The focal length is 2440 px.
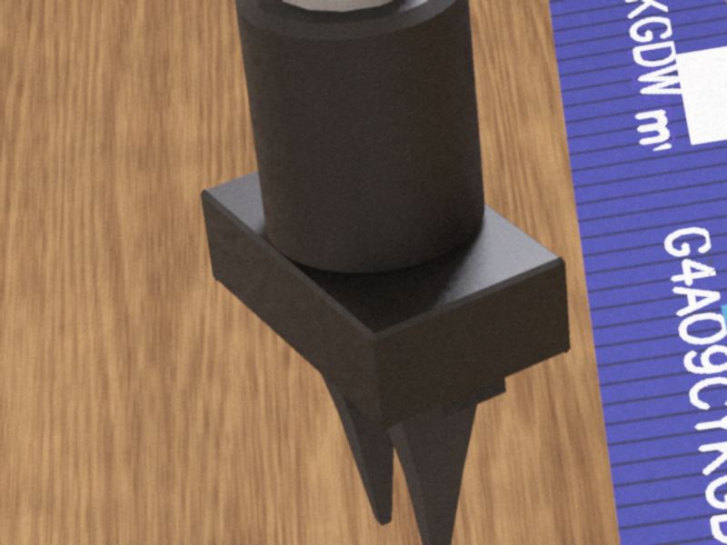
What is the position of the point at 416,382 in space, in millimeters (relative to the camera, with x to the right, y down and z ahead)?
(14, 29, 632)

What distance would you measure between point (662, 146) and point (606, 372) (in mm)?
147

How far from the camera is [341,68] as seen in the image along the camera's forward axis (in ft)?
1.988

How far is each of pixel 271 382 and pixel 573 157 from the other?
992mm

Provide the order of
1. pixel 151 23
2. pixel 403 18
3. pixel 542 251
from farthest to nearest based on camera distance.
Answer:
pixel 151 23 > pixel 542 251 > pixel 403 18

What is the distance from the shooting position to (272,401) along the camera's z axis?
2170mm

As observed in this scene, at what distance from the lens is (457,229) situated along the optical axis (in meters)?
0.642

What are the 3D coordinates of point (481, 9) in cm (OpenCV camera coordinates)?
(11.9, -26.7, 247.3)

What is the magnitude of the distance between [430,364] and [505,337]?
0.077 ft

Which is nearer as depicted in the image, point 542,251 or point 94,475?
point 542,251

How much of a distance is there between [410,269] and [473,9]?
1855 millimetres

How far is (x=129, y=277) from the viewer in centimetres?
230.9

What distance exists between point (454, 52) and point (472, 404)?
0.315 ft

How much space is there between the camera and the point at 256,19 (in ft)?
2.011

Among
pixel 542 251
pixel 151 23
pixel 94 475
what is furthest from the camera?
pixel 151 23

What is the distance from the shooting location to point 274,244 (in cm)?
65.3

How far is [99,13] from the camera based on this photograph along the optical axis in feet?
8.478

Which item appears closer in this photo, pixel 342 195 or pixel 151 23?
pixel 342 195

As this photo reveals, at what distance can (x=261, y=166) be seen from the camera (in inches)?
25.29

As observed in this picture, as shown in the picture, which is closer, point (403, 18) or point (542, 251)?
point (403, 18)

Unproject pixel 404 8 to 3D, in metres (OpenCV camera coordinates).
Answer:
(0.010, -0.066, 0.606)

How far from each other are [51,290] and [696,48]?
1163 millimetres

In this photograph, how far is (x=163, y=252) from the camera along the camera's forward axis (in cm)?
232.4
